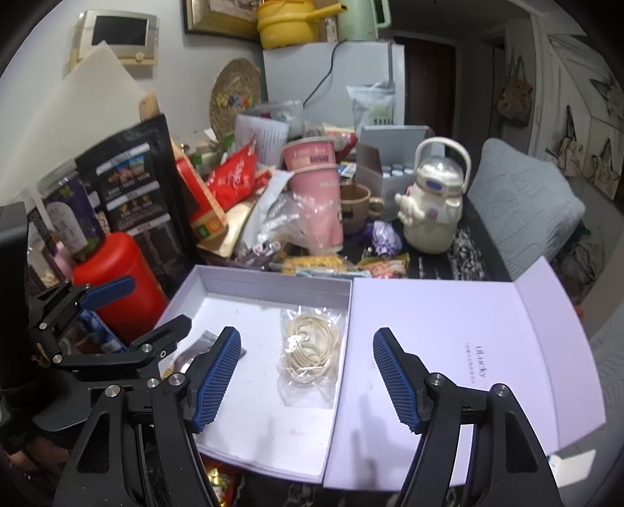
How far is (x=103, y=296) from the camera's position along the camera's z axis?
14.6 centimetres

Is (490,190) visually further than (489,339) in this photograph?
Yes

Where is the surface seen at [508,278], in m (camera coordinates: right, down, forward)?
(0.380, 0.024, 0.335)

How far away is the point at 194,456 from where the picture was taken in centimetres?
4.6

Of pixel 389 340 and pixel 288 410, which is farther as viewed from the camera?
pixel 288 410

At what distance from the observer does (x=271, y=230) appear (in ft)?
0.90

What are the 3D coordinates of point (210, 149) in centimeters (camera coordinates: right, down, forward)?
(-25.0, -30.2, 53.5)

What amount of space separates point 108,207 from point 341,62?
0.82m

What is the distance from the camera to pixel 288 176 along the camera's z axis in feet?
1.07

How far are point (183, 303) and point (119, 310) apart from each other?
0.10 metres

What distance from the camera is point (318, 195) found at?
0.33 meters

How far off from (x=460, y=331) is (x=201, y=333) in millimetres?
317

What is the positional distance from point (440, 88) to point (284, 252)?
3732mm

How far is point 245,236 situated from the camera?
1.147 feet

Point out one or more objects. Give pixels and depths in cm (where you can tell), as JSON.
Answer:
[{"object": "open white box", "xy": [273, 286], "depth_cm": 31.3}, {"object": "silver packet", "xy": [203, 343], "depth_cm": 24.0}, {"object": "grey cushion", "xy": [523, 199]}, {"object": "red jar", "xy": [134, 307], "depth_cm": 23.3}, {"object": "mug", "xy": [357, 206], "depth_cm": 40.3}, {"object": "white kettle-shaped bottle", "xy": [433, 199], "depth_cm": 32.1}]

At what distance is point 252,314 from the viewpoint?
319mm

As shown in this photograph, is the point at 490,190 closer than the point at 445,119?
Yes

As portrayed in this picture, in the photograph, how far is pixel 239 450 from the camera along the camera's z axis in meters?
0.19
